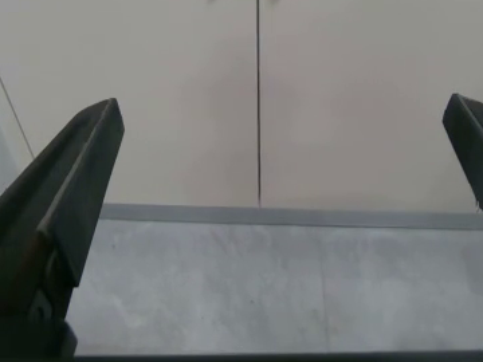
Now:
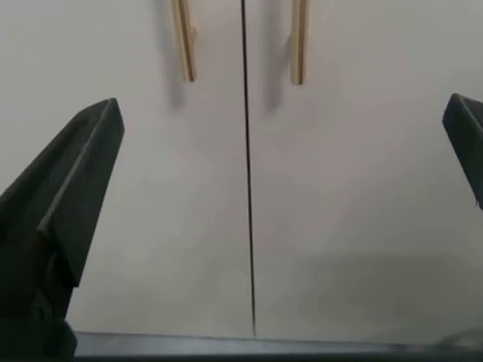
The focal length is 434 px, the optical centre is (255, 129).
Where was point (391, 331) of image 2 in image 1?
[360, 200]
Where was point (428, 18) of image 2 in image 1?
out of view
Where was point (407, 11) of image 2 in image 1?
out of view
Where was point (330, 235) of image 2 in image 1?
[312, 103]
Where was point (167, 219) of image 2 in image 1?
[202, 87]
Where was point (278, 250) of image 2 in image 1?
[276, 116]
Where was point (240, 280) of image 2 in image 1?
[249, 145]
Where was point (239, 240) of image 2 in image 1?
[250, 107]
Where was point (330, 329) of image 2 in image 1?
[315, 196]
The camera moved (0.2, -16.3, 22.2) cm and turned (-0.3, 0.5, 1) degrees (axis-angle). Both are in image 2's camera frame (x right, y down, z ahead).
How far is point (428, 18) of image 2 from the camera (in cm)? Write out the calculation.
Same point in image 1: out of view, so can't triangulate
Depth by eye ~ 30.8 cm
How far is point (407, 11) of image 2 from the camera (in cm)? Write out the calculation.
Same point in image 1: out of view, so can't triangulate
Depth by eye ~ 30.5 cm
